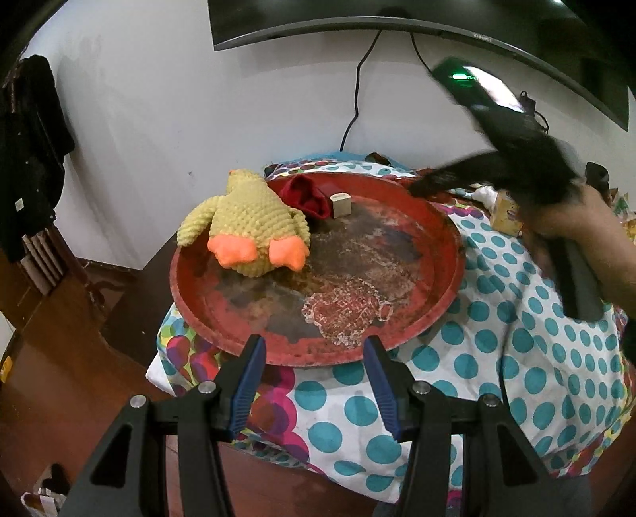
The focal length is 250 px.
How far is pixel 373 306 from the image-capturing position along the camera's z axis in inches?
8.84

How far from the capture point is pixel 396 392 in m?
0.07

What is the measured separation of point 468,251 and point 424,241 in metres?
0.06

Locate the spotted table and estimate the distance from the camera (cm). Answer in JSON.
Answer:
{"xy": [497, 358], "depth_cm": 16.4}

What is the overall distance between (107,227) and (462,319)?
1.50 m

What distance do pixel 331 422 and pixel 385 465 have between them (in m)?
0.05

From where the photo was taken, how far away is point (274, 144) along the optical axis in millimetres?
523

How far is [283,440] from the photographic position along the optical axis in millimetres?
150

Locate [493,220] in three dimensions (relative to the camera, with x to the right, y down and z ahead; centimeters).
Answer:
(27.9, -8.4, 29.7)

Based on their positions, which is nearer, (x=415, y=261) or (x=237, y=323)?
(x=237, y=323)

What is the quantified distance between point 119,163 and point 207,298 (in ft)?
2.88

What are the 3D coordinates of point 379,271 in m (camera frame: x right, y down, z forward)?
(0.071, -0.003, 0.257)

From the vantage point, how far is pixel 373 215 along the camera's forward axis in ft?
1.11

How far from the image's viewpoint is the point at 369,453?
0.439 feet

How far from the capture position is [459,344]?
0.600 feet

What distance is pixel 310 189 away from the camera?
11.64 inches

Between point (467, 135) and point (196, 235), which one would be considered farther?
point (467, 135)

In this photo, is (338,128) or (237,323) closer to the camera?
(237,323)
